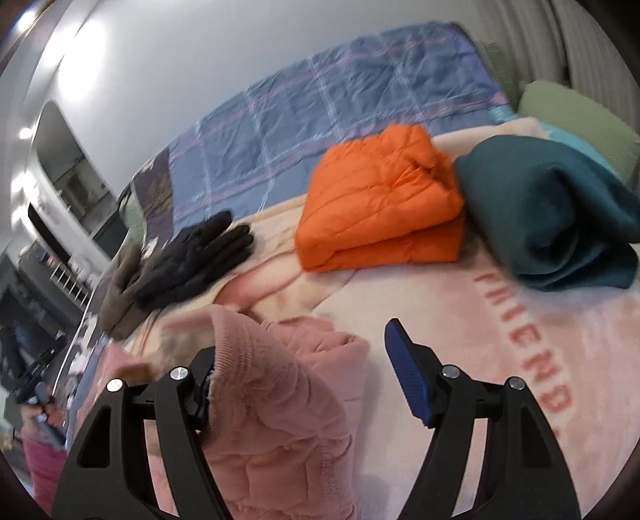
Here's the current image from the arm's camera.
Input: From the camera, how far is the spot at pixel (516, 265)? A rough figure will do. Answer in a sentence.
Output: It's about 0.18m away.
Input: What margin of depth does the spot at pixel (382, 306) have over the spot at pixel (436, 386)? A rough figure will do. Answer in a sentence.
Output: The gap is 0.21m.
Input: How much distance separates the camera from the orange puffer seen at (383, 204)? A rough figure will do. Tell me briefly.
Output: 0.28m from the camera.
Input: what depth is the spot at pixel (421, 243) at
A rough figure will do. Answer in a sentence.
Output: I'd estimate 0.29m.
Input: Estimate the camera's range to the spot at pixel (297, 152). A rough figure will do. Answer in a sentence.
Output: That's 0.87m.
Input: Is the spot at pixel (503, 296) nearer the camera than the spot at pixel (225, 167) is? (yes/no)
Output: Yes.
Input: Next, the distance between the spot at pixel (225, 167) and the orange puffer seen at (383, 204). A rough figure will do. Tell me briefly.
Output: Best guess: 0.92m.
